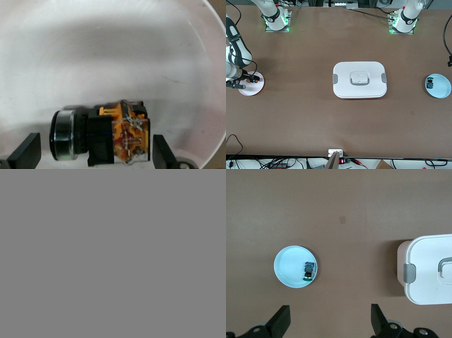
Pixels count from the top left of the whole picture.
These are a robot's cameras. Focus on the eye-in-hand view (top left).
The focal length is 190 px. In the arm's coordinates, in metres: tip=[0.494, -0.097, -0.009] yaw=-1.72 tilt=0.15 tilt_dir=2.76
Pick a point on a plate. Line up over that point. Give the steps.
Plate: at (100, 24)
Going straight down, the gripper lands at: (98, 138)
Offset right in the image: about 0.005 m
Offset up in the image: about 0.096 m
Image right, in the arm's axes = (cos(yaw), sin(yaw)) = (cos(-1.72), sin(-1.72)) = (-0.149, -0.989)
Image up, in the arm's axes = (-sin(yaw), cos(yaw)) = (0.989, -0.149)
Move = offset right * image right + offset up * image up = 0.005 * (-0.149, -0.989) + 0.096 * (0.989, -0.149) = (0.094, -0.019) m
Target = tip + move = (0.494, -0.097) + (0.094, -0.019) = (0.588, -0.116) m
Distance to move = sqrt(0.094^2 + (-0.019)^2) = 0.096 m
Lined up before the move (within 0.02 m)? 0.096 >= 0.02, so no
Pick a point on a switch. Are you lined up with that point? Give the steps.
Switch: at (102, 136)
Going straight down, the gripper lands at: (98, 138)
Offset right in the image: about 0.006 m
Offset up in the image: about 0.025 m
Image right, in the arm's axes = (cos(yaw), sin(yaw)) = (cos(-1.72), sin(-1.72)) = (-0.149, -0.989)
Image up, in the arm's axes = (-sin(yaw), cos(yaw)) = (0.989, -0.149)
Move = offset right * image right + offset up * image up = 0.006 * (-0.149, -0.989) + 0.025 * (0.989, -0.149) = (0.024, -0.010) m
Target = tip + move = (0.494, -0.097) + (0.024, -0.010) = (0.518, -0.107) m
Distance to move = sqrt(0.024^2 + (-0.010)^2) = 0.026 m
Lined up (within 0.02 m)? 0.026 >= 0.02, so no
